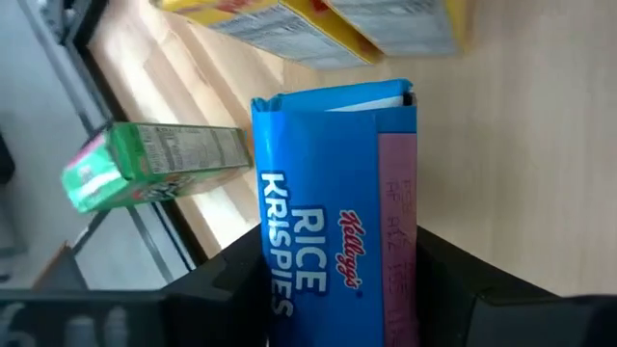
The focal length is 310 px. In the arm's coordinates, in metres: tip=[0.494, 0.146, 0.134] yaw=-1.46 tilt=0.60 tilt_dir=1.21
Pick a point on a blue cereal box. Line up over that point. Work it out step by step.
Blue cereal box: at (333, 212)
Spot straight below the gripper: (408, 195)
Gap right in the image ~ 0.017 m, after correcting for the viewing angle (in raw pixels, the point is left of the landing spot)
Gap up in the image ~ 0.015 m, after correcting for the viewing angle (in raw pixels, the point is below the landing spot)
Image right, in the arm's axes = (cos(yaw), sin(yaw)) = (cos(-1.46), sin(-1.46)) = (0.111, -0.994)
Image up, in the arm's axes = (-sin(yaw), cos(yaw)) = (0.994, 0.111)
Move = gap right * image right + gap up * image up = 0.017 * (0.111, -0.994) + 0.015 * (0.994, 0.111) = (0.017, -0.015) m
New position = tip + move = (0.494, 0.146) + (0.017, -0.015) = (0.511, 0.131) m
Length of the move = sqrt(0.017**2 + (-0.015)**2) = 0.023 m
Lined up already (within 0.02 m)? 0.023 >= 0.02, so no
